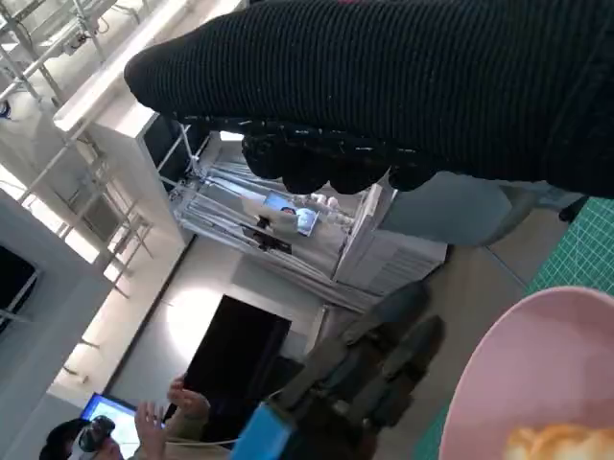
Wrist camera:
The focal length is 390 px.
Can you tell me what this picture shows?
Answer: A tilted view of an indoor workspace with black robotic or gloved fingers up close, a pink dish holding golden-brown food on a green grid mat, and a person with raised hands near screens in the background.
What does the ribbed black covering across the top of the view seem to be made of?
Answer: Knit fabric or rubber
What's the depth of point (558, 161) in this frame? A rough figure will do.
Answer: 7 centimetres
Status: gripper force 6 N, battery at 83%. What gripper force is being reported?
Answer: The reported gripper force is 6 N.
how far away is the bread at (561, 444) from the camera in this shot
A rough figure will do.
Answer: 23 centimetres
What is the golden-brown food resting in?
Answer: In a pink bowl
